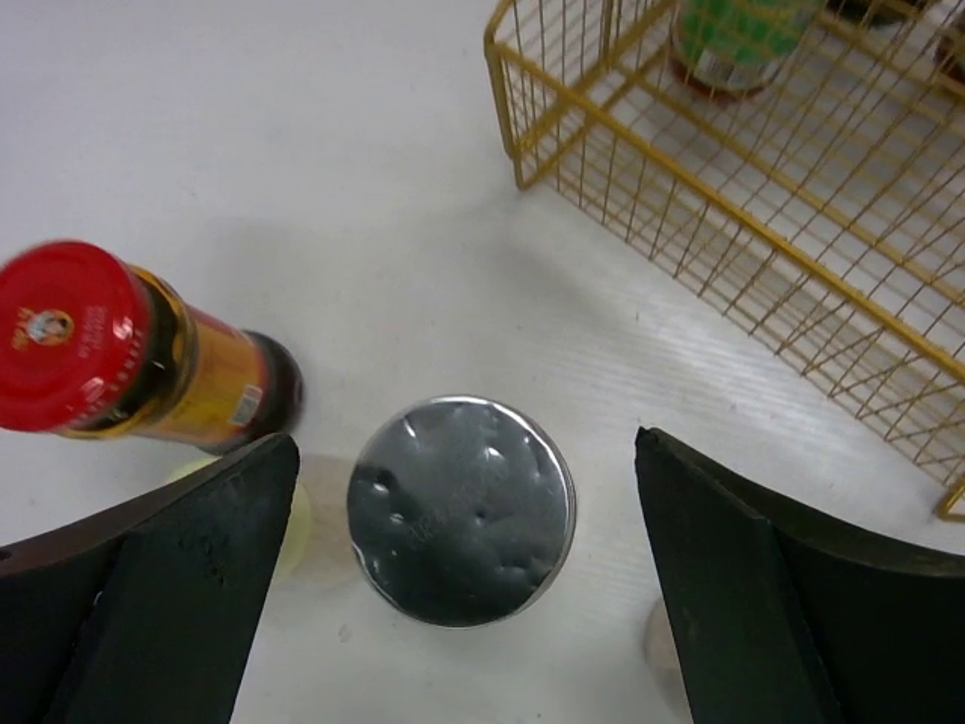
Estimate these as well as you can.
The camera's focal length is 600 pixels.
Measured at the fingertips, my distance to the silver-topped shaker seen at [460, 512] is 0.022 m.
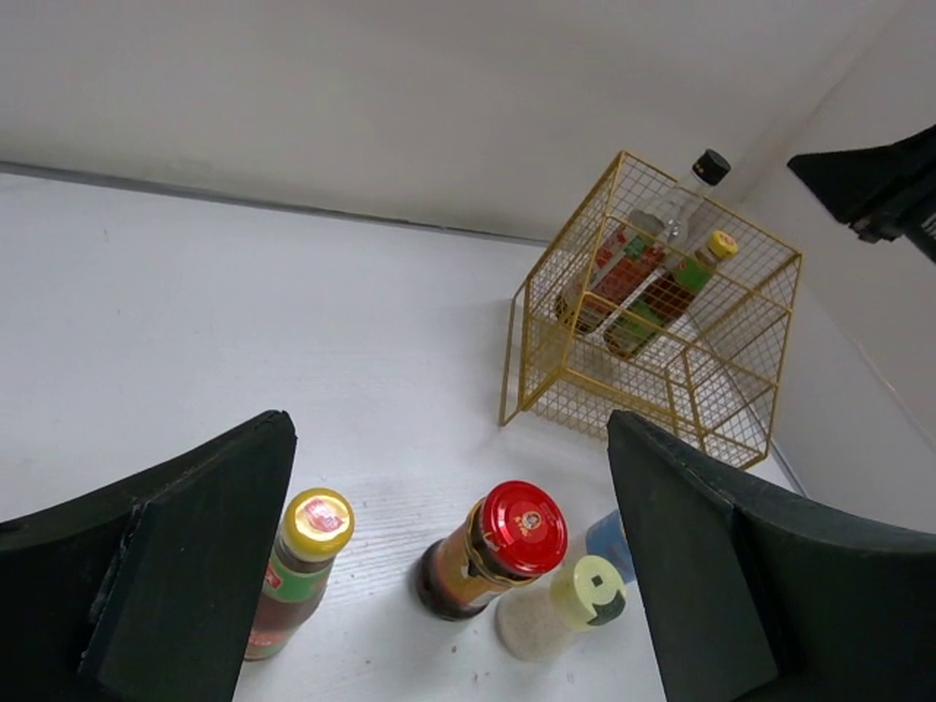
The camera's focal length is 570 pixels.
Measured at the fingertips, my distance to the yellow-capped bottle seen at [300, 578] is 0.185 m.
